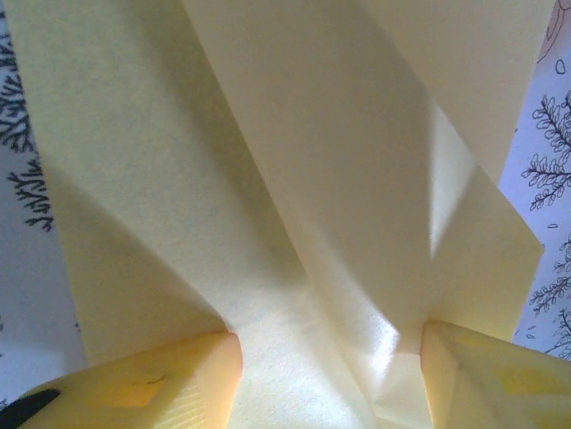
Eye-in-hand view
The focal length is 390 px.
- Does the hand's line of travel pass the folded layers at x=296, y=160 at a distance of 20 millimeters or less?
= No.
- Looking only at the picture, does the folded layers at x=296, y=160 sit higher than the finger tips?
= Yes.
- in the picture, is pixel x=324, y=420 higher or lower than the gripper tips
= Lower.
